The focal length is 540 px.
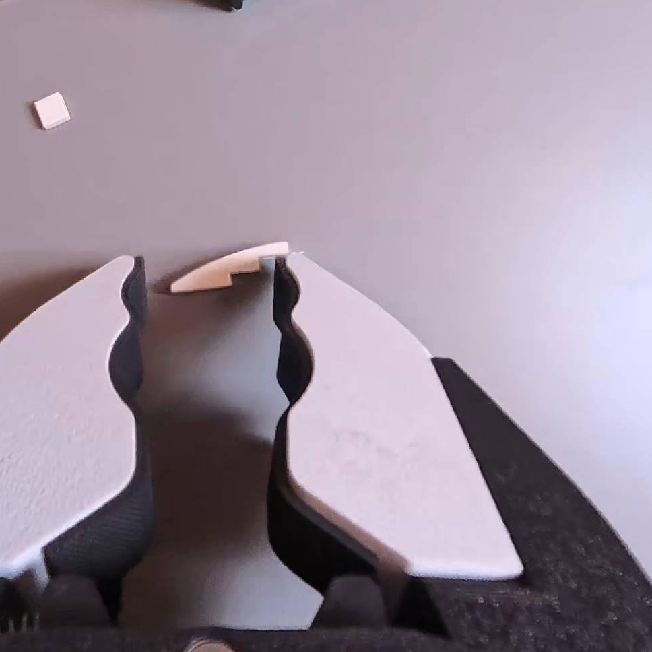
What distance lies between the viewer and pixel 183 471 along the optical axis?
15.0 centimetres

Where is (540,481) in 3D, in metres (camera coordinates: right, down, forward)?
(0.027, 0.020, 0.081)

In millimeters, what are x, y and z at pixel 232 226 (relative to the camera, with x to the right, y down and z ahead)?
(-28, -29, 149)

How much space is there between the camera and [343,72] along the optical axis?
0.150 metres

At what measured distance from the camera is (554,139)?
157 mm

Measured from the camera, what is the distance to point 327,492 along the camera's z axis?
7.4 centimetres

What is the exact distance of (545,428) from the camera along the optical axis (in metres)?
0.159

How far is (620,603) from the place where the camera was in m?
0.069

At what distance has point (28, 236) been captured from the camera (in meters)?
0.142

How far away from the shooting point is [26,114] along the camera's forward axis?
0.141 meters

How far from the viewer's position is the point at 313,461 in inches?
3.05
